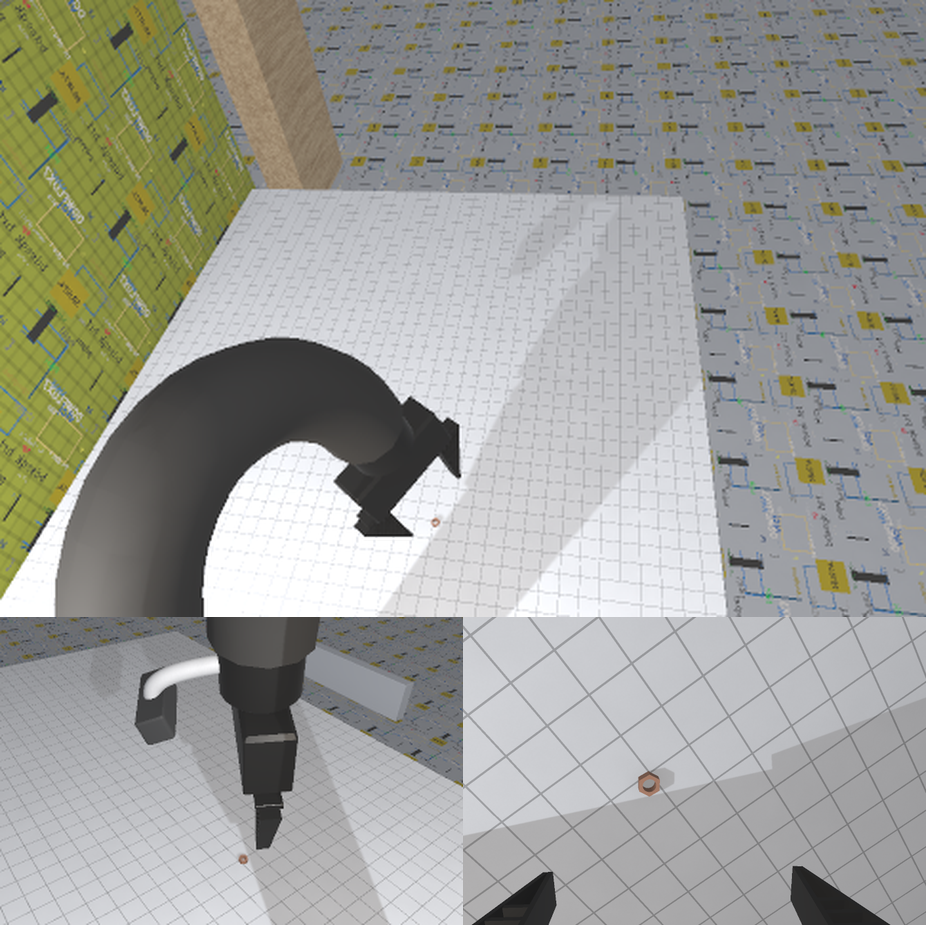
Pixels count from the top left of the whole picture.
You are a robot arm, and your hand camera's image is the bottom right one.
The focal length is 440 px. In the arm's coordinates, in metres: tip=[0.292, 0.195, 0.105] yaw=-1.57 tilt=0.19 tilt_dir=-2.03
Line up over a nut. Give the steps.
Nut: pixel (652, 789)
Going straight down, the gripper lands at: (646, 801)
Error right in the image ~ 0.002 m
Error up in the image ~ 0.007 m
Image right, in the arm's axes = (cos(yaw), sin(yaw)) = (cos(-1.57), sin(-1.57)) = (0.001, -1.000)
Image up, in the arm's axes = (-sin(yaw), cos(yaw)) = (1.000, 0.001)
Move = error right * image right + error up * image up = 0.002 * (0.001, -1.000) + 0.007 * (1.000, 0.001) = (0.007, -0.002) m
Goal = tip + move = (0.292, 0.195) + (0.007, -0.002) = (0.299, 0.193) m
Length of the move = sqrt(0.007**2 + (-0.002)**2) = 0.007 m
Lined up already (within 0.02 m)? 0.007 < 0.02, so yes
